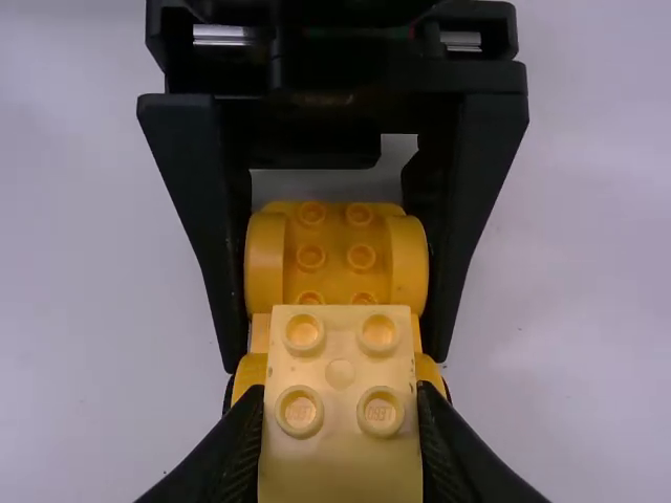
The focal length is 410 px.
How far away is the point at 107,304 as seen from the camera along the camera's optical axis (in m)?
0.15

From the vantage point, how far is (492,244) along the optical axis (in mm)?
163

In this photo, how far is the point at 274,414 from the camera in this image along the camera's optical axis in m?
0.09

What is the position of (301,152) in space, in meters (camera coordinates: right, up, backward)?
(-0.013, 0.038, -0.149)

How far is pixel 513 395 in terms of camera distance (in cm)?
13.5

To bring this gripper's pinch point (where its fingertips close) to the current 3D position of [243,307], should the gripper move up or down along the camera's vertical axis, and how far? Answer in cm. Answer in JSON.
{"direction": "up", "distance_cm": 1.9}

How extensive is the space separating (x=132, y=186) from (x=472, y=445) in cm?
16.9

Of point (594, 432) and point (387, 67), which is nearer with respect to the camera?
point (387, 67)

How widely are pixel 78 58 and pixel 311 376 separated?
8.94 inches

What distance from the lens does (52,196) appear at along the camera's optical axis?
17.4cm

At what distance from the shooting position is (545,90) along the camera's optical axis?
0.673ft

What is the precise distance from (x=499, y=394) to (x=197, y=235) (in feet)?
0.35

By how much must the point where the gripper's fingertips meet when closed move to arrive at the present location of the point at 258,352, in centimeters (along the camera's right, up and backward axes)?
(-2.3, 0.8, -2.1)

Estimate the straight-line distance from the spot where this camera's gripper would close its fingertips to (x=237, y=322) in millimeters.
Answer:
42

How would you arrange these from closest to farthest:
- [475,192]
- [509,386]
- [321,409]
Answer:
[321,409], [475,192], [509,386]

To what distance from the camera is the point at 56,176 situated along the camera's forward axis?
0.589ft

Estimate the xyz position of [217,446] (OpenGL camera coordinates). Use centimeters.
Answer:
(-1.9, -3.0, -6.5)

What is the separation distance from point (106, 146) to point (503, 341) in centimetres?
18.9

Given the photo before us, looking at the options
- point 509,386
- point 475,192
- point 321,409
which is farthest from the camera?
point 509,386

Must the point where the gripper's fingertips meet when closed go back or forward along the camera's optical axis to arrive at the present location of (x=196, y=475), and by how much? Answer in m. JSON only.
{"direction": "back", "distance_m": 0.037}

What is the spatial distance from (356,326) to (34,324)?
0.13 m

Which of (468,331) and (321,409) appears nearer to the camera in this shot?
(321,409)

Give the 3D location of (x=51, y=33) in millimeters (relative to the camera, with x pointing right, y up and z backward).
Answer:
(-159, 125, -228)

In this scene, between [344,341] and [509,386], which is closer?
[344,341]

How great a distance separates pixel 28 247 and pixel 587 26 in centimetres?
30.1

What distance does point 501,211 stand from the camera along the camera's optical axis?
0.559 ft

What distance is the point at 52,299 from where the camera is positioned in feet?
0.50
